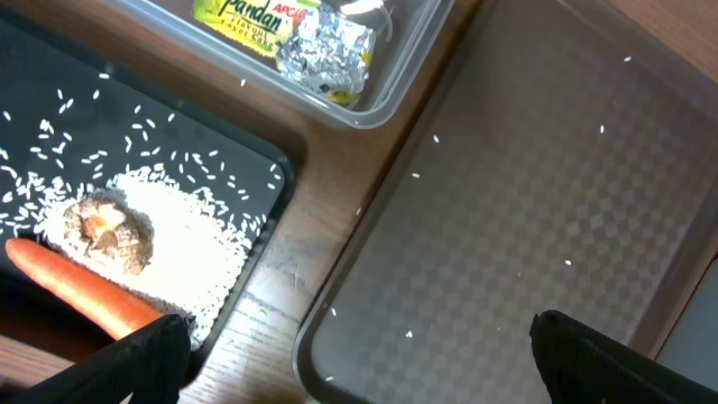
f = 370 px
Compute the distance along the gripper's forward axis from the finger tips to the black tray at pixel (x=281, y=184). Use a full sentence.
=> The forward offset of the black tray at pixel (x=281, y=184) from the gripper's fingertips along the tool axis is 19.3 centimetres.
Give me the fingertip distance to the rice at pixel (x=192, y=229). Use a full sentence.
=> The rice at pixel (x=192, y=229) sits 22.3 centimetres from the gripper's fingertips.
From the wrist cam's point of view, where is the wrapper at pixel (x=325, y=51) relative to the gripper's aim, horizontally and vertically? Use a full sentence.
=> You point straight at the wrapper at pixel (x=325, y=51) after moving 2.7 centimetres left and 5.5 centimetres up.
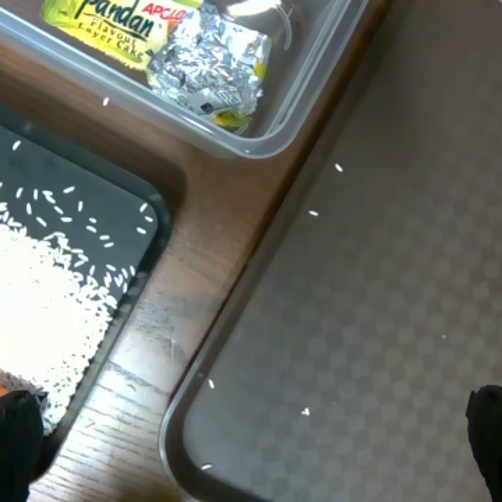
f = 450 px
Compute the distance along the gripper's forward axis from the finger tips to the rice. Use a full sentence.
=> The forward offset of the rice from the gripper's fingertips along the tool axis is 16.9 centimetres.
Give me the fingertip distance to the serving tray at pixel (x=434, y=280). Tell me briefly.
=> The serving tray sits 25.5 centimetres from the gripper's fingertips.
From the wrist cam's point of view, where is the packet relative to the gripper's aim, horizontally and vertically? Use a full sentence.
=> You point straight at the packet after moving 7.9 centimetres left and 7.8 centimetres up.
